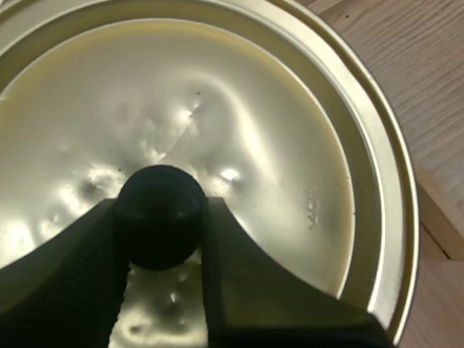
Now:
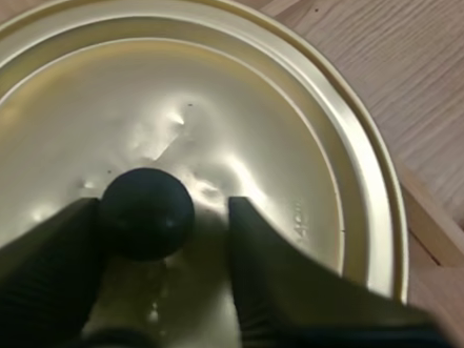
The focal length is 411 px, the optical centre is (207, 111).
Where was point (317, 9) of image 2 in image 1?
[348, 16]
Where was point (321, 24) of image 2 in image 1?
[351, 30]
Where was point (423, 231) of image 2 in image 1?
[434, 225]
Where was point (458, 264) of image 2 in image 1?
out of view
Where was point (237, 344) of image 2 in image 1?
hidden
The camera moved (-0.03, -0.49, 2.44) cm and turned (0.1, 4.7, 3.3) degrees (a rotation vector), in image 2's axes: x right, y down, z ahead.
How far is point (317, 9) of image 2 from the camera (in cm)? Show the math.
Same point in image 1: (348, 16)
Lens distortion: small
Corrected for the turn = (348, 16) rotated by (-0.1, -4.7, -3.3) degrees = (306, 12)
Disparity in x = 306 - 317 = -11 px
Pixels from centre = 306 - 207 = 99 px
Depth = (focal length * move right - pixels from centre * move ahead) / disparity = (411 * (-0.03) - 99 * 2.44) / (-11) = (-12.33 - 241.56) / (-11) = -253.89 / (-11) = 23.1 cm
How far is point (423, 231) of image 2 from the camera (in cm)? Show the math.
Same point in image 1: (434, 225)
Lens distortion: small
Corrected for the turn = (434, 225) rotated by (-0.1, -4.7, -3.3) degrees = (398, 209)
Disparity in x = 398 - 423 = -25 px
Pixels from centre = 398 - 207 = 191 px
Depth = (focal length * move right - pixels from centre * move ahead) / disparity = (411 * (-0.03) - 191 * 2.44) / (-25) = (-12.33 - 466.04) / (-25) = -478.37 / (-25) = 19.1 cm
